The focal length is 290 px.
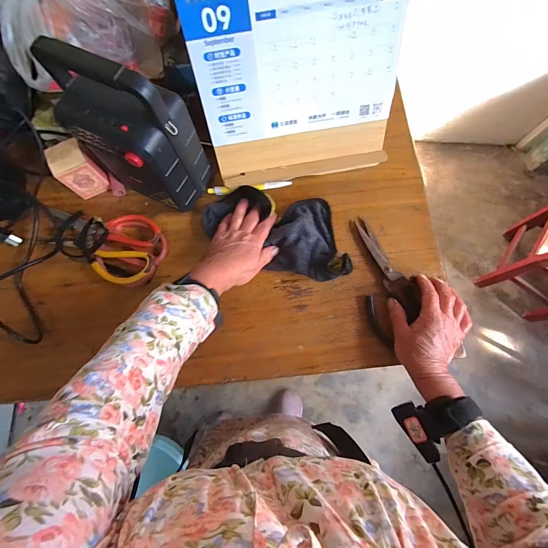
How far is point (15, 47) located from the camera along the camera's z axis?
34.2 centimetres

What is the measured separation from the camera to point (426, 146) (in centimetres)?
137.8

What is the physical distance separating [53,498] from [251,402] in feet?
3.302

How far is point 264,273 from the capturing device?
445 mm

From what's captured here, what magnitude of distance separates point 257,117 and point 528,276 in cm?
133.7

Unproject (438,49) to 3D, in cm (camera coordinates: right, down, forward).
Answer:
(65.6, -89.5, 115.0)

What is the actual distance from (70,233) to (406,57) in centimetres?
142.9

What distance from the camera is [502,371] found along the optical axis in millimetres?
1163

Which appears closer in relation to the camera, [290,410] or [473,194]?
[290,410]

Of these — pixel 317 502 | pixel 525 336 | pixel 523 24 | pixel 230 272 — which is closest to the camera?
pixel 317 502

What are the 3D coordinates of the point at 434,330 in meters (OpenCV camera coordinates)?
(0.205, 0.072, 0.368)

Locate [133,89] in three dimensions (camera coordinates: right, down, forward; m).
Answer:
(-0.136, -0.177, 0.277)

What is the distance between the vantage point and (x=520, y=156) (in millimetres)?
1384

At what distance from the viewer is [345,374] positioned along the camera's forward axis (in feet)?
3.725

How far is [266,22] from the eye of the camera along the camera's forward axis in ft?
1.084

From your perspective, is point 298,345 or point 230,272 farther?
point 298,345

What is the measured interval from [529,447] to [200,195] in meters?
1.473

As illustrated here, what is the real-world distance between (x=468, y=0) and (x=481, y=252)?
0.950 metres

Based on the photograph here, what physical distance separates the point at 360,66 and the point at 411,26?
1135 millimetres

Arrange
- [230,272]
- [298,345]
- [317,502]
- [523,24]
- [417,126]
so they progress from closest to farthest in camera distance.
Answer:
1. [317,502]
2. [230,272]
3. [298,345]
4. [523,24]
5. [417,126]

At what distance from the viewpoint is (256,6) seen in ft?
1.052

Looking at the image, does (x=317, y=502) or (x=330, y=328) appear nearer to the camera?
(x=317, y=502)

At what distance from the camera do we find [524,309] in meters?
1.209
